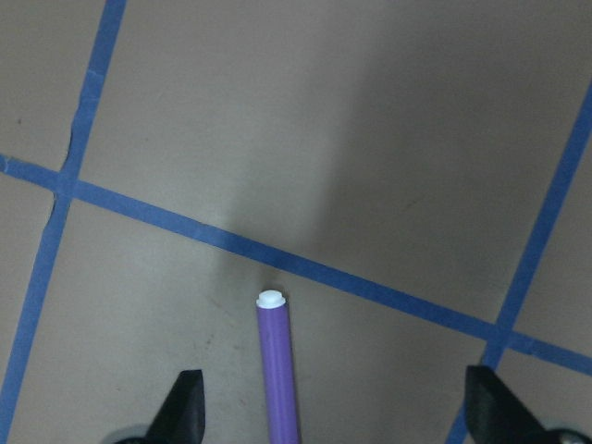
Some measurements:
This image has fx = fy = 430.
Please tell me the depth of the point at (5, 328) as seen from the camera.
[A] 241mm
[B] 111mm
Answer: A
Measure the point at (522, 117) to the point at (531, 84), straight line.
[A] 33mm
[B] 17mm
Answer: B
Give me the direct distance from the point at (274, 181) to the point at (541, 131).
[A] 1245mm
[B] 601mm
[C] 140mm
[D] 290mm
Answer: C
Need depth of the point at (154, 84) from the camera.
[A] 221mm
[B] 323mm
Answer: A
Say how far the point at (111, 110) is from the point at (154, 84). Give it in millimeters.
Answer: 26mm.
